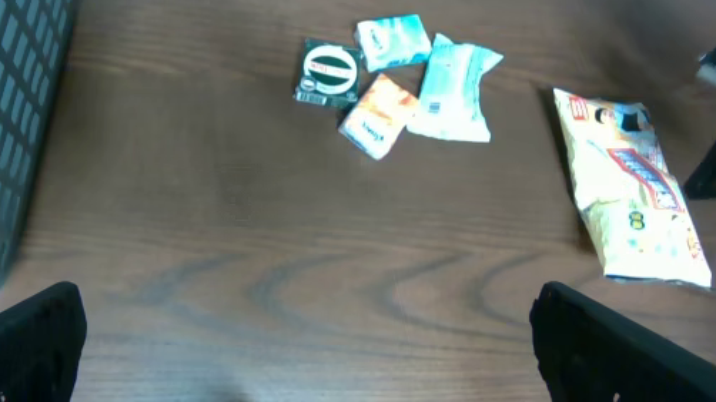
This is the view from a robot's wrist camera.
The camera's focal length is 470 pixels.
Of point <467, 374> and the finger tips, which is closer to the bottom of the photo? point <467, 374>
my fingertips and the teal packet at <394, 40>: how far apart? about 43.7 centimeters
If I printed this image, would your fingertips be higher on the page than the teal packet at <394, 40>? no
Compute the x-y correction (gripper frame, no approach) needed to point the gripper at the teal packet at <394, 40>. 9.5 centimeters right and 4.4 centimeters down
